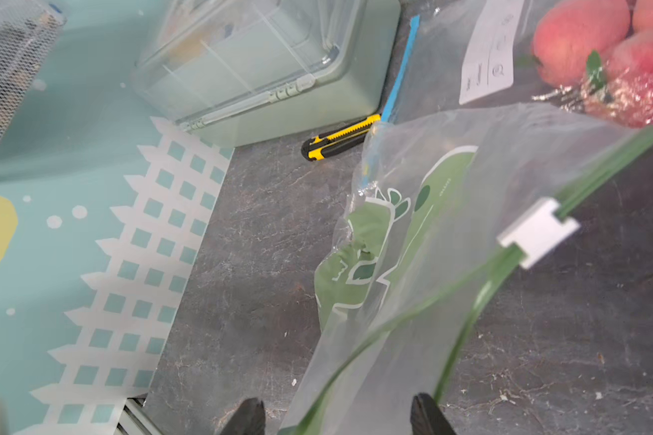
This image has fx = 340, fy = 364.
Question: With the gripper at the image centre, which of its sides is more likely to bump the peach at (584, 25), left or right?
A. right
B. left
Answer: A. right

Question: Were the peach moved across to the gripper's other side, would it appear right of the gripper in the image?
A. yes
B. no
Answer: B. no

